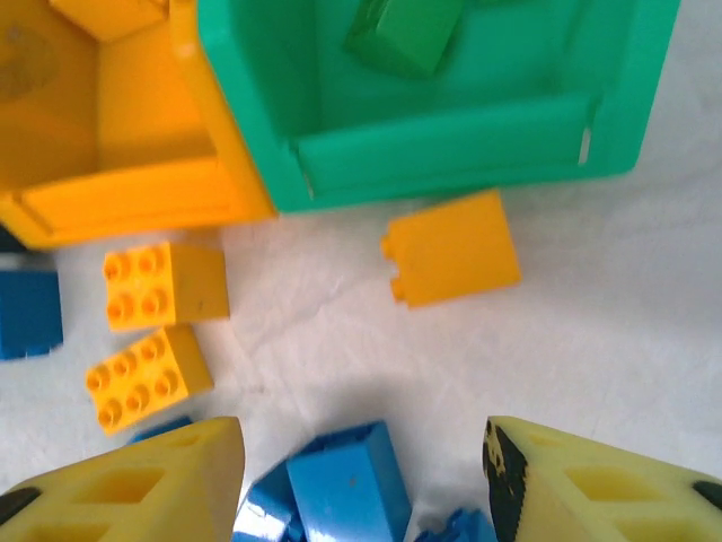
To slide the blue lego seen at (x=31, y=321) toward the green brick seen at (x=397, y=36), which way should I push it, left or right, from the camera's view?
A: right
B: left
A
Suppose both were swapped for identical balls at the same spots. Which ball would appear tinier, the orange lego seen at (x=452, y=248) or the blue lego seen at (x=31, y=321)?
A: the orange lego
B: the blue lego
B
Which edge of the image, right or left, is the gripper closer to than the blue lego seen at (x=31, y=321) is?
A: right
B: left
A
Using top-left origin pixel coordinates, which of the green brick seen at (x=397, y=36) or the orange lego seen at (x=452, y=248) has the maximum vertical coordinate?
A: the green brick
B: the orange lego
B
